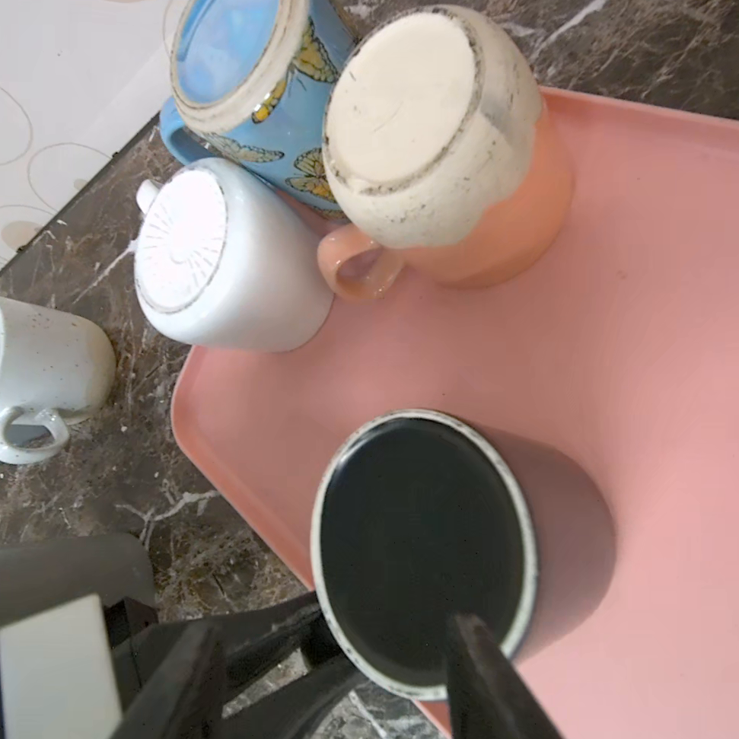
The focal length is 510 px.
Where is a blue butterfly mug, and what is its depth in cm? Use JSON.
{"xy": [262, 44], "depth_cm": 21.1}
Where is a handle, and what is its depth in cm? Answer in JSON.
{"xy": [343, 243], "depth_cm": 24.7}
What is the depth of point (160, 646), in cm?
18.1
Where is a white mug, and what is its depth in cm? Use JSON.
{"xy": [33, 364], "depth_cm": 37.3}
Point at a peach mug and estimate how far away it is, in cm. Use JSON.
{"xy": [450, 174], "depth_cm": 18.1}
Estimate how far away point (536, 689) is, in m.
0.221
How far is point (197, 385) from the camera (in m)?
0.371
